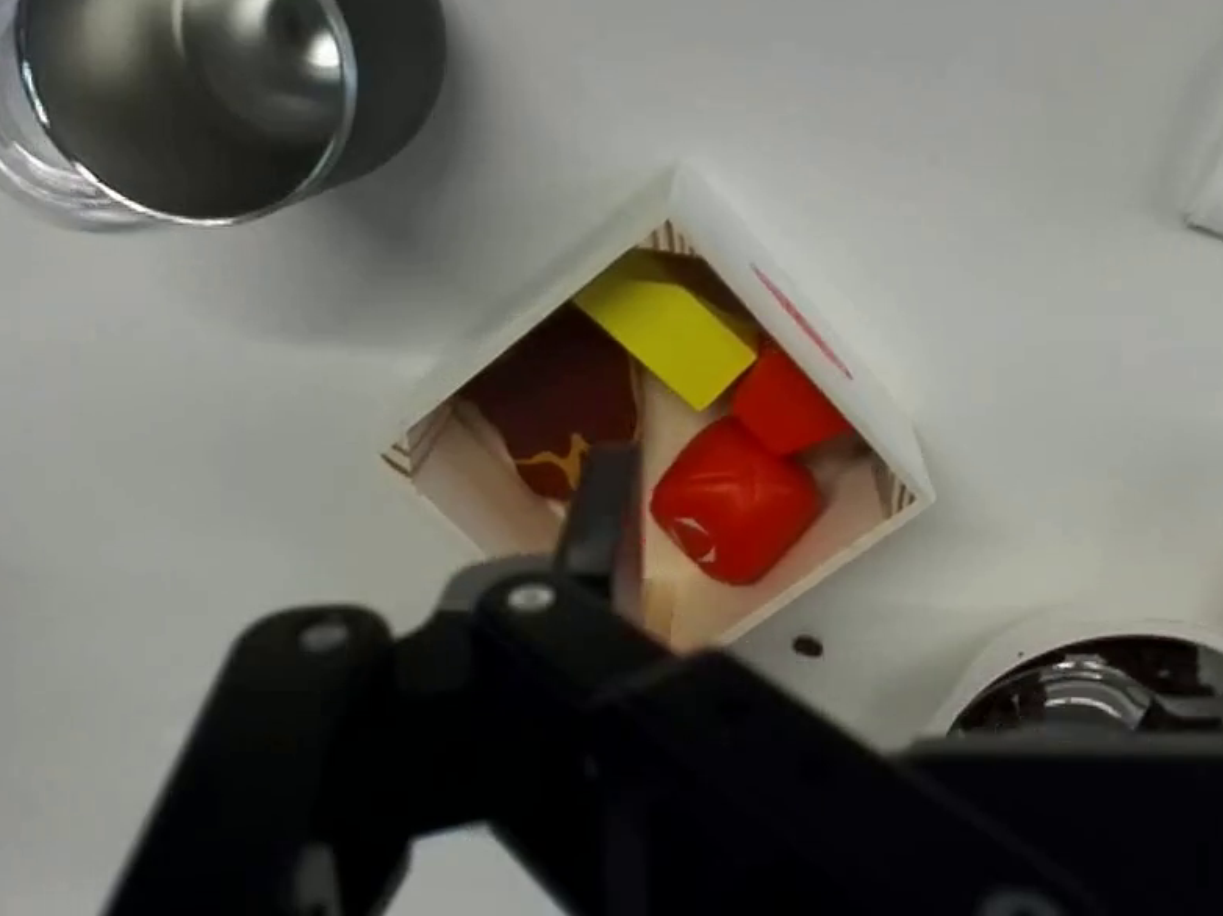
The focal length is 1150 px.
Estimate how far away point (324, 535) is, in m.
0.45
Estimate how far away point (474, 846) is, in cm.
50.3
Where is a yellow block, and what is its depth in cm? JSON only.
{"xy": [690, 343], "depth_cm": 38.2}
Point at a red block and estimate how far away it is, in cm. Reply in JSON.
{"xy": [731, 496], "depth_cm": 38.0}
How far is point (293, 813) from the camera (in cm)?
8.6
